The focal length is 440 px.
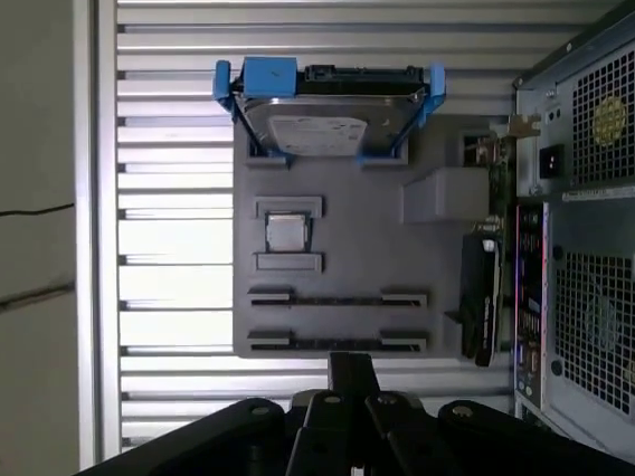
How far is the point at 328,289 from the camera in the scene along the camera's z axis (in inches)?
14.66

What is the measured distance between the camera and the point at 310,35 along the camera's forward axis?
37.3 centimetres

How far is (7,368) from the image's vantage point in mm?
1215

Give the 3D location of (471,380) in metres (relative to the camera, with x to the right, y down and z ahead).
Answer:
(0.133, 0.124, 0.383)

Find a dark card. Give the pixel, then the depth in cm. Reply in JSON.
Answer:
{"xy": [476, 298], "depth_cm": 31.1}

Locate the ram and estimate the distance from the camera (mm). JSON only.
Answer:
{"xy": [337, 343], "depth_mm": 369}

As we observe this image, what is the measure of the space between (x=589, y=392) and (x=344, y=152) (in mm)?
232

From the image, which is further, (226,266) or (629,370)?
(226,266)

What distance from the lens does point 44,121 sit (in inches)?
47.09

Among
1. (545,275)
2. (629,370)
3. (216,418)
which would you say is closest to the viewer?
(216,418)

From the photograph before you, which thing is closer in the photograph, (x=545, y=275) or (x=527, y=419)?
(x=545, y=275)

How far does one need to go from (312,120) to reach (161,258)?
19.9 cm

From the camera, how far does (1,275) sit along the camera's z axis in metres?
1.205

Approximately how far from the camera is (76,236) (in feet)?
1.234

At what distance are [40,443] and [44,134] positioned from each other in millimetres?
854

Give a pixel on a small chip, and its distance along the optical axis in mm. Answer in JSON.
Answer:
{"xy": [287, 230], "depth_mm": 363}

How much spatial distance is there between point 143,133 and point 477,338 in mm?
313

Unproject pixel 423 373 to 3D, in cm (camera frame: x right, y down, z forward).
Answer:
(9.1, 11.8, 38.3)

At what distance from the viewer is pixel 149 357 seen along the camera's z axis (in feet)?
1.254

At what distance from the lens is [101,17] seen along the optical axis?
370 mm

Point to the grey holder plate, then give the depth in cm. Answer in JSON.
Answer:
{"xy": [341, 260], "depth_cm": 37.2}
